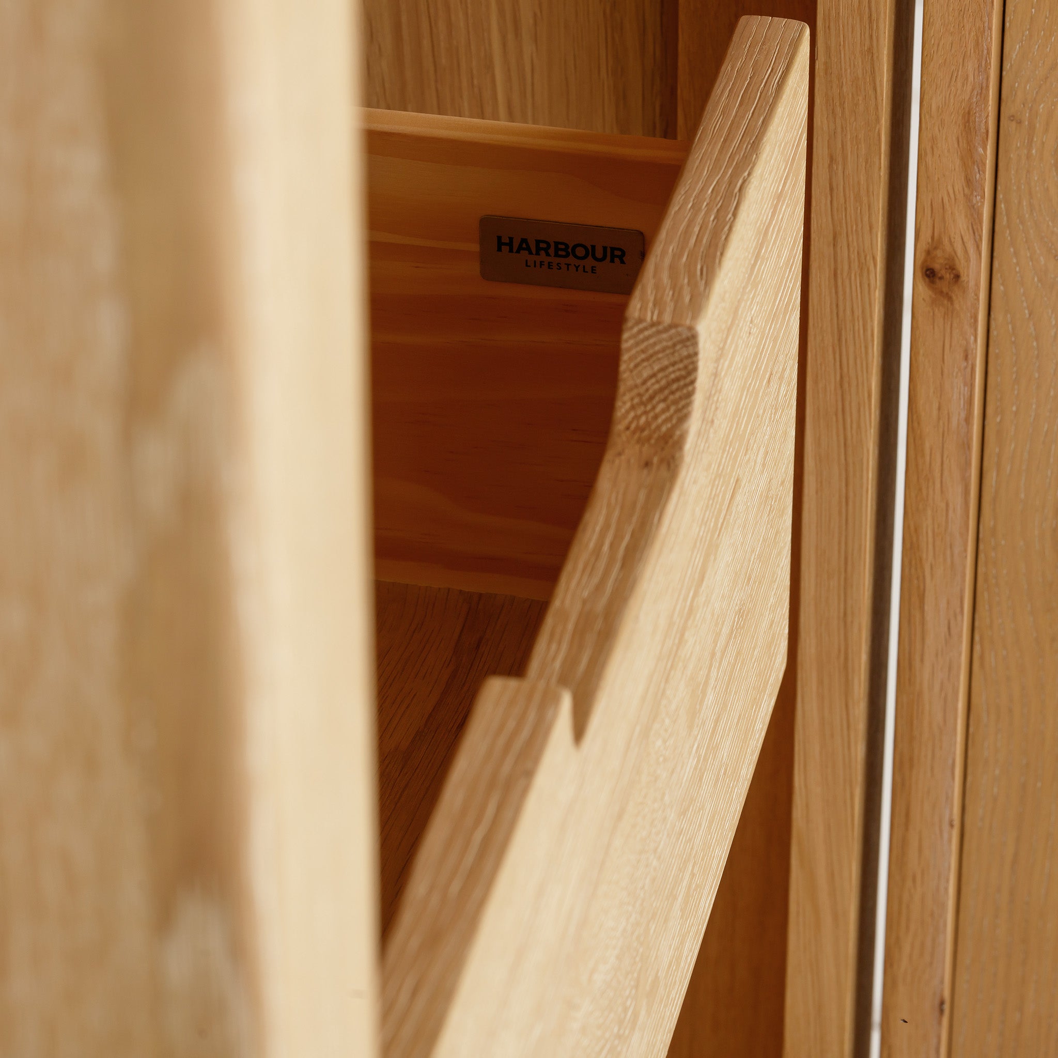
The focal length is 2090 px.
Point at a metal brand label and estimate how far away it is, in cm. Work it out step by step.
Position in the image: (559, 253)
Edge pixels: (480, 245), (641, 261)
Apparent size = sqrt((641 - 480)^2 + (261 - 245)^2) = 162 px
Actual size: about 4.8 cm
Distance from the camera = focal length * actual size / apparent size = 2090 * 4.8 / 162 = 61.9 cm
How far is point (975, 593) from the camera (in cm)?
74.0
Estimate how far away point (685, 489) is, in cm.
46.3
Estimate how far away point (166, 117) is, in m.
0.304
